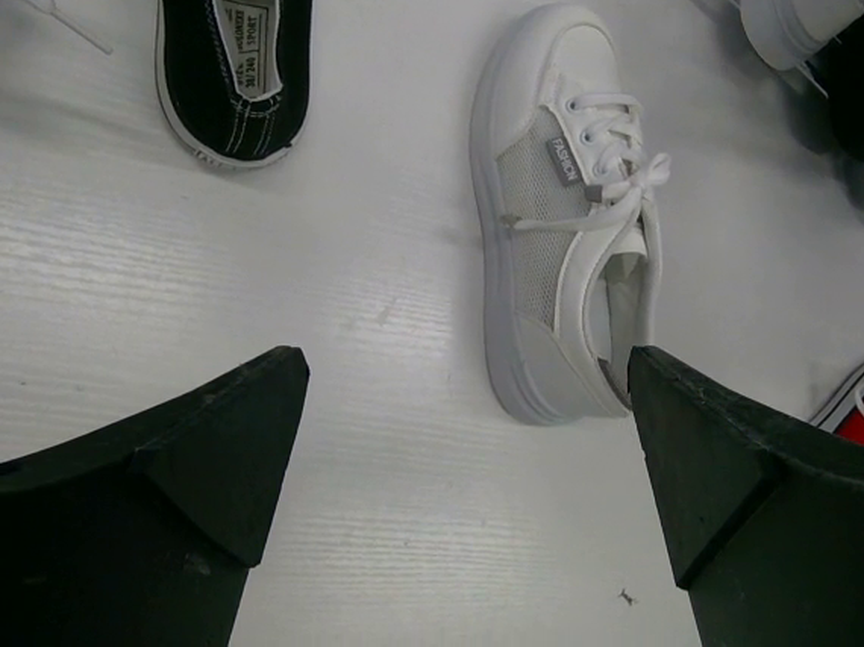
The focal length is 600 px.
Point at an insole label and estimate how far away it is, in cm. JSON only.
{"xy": [250, 28], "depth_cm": 24.0}
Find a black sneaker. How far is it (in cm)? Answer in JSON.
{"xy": [196, 79], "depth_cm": 22.6}
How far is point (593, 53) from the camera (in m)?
0.330
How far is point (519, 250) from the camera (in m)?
0.309
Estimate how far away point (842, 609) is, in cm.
6.6
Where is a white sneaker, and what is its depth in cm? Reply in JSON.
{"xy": [535, 276], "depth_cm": 30.0}
